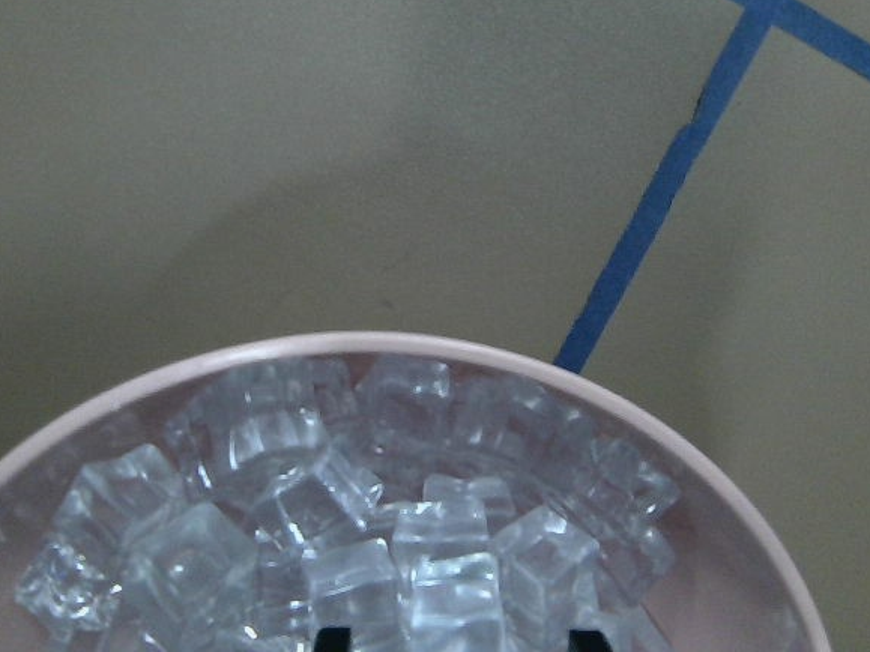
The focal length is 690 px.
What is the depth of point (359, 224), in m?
0.22
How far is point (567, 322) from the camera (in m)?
0.23
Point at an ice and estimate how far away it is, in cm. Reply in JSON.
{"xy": [456, 613], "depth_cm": 15.9}
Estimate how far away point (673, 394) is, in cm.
23.2
